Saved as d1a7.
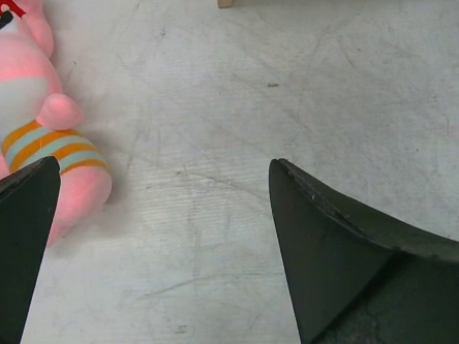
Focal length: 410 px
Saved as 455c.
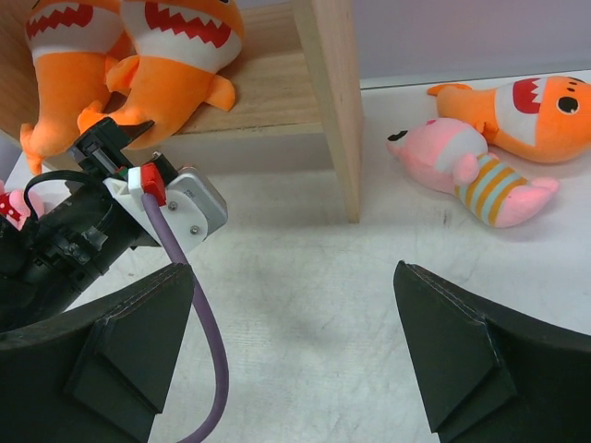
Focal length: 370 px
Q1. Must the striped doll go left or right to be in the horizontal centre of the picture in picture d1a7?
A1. right

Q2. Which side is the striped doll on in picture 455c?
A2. right

